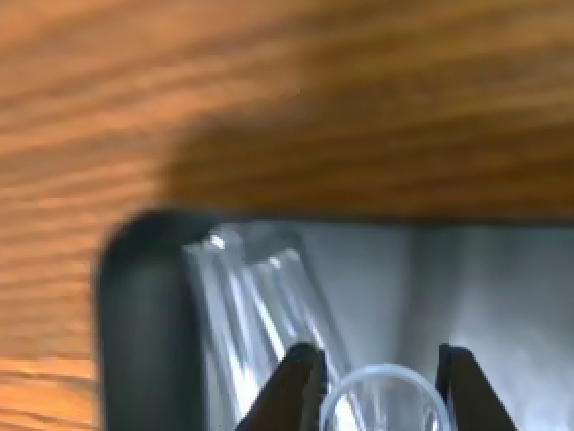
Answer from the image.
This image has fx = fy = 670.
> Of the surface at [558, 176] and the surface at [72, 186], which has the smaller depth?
The surface at [558, 176].
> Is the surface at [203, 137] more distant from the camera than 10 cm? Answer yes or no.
Yes.
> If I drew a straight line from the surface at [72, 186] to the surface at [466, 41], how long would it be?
13.6 cm.
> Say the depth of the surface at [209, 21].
20.9 cm.
